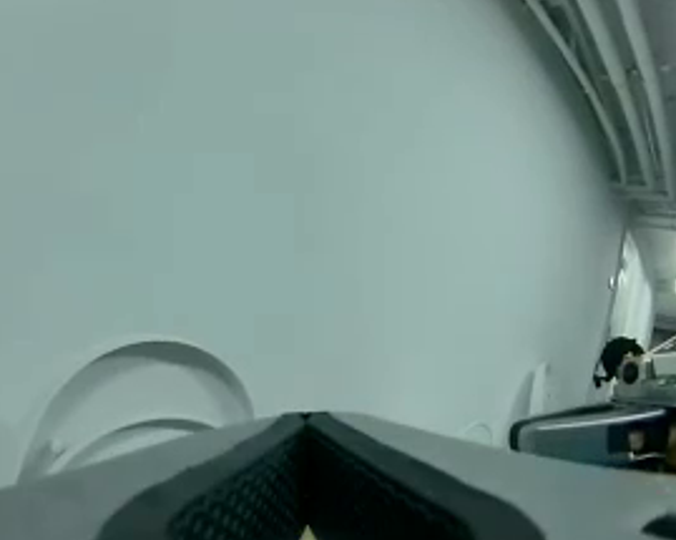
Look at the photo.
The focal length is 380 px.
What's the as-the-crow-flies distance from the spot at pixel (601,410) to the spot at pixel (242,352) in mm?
Between the spot at pixel (601,410) and the spot at pixel (242,352), the distance is 675mm.
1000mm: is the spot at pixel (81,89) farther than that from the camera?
no
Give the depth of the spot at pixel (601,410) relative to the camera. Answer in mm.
The distance from the camera to the spot at pixel (601,410) is 266mm.
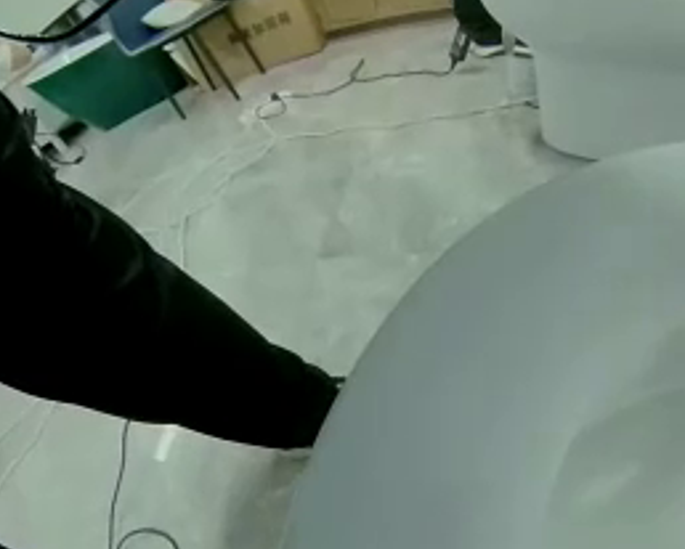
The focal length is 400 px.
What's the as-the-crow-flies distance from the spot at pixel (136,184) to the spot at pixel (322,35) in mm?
Between the spot at pixel (136,184) and the spot at pixel (322,35), the distance is 1191mm.
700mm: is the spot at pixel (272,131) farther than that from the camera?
yes
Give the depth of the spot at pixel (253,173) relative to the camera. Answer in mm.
The distance from the camera to the spot at pixel (253,173) is 1297mm.
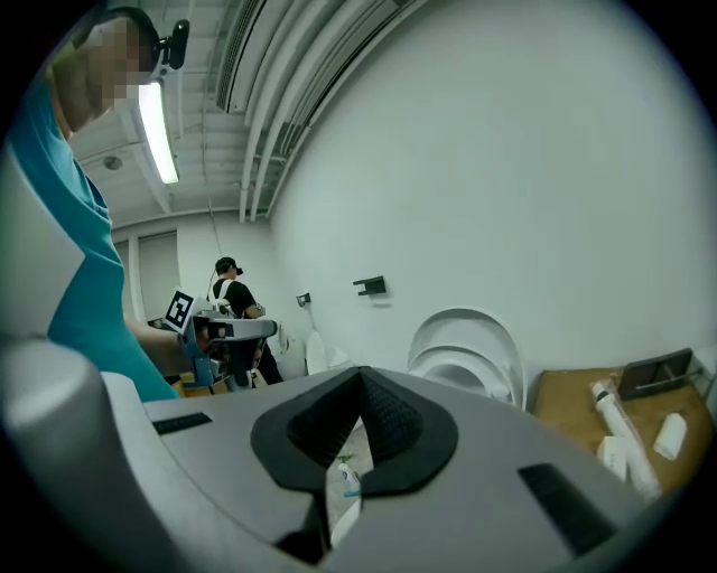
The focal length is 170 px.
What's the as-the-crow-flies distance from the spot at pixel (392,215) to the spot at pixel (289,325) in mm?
Between the spot at pixel (392,215) and the spot at pixel (289,325), the distance is 2026mm.
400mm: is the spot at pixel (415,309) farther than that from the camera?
yes
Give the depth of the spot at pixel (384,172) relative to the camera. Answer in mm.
The distance from the camera to the spot at pixel (384,172) is 768mm.
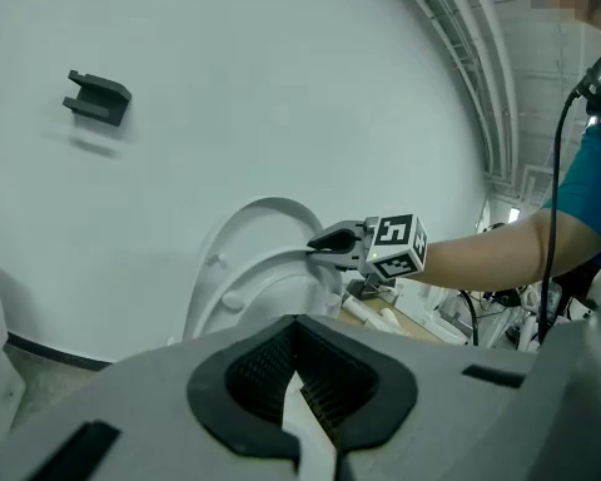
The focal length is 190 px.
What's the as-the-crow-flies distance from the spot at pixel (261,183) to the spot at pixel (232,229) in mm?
Between the spot at pixel (261,183) and the spot at pixel (232,229), the distance is 280mm.
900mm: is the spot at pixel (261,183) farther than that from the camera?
no
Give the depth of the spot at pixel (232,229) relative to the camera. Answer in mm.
The distance from the camera to the spot at pixel (232,229) is 383mm.
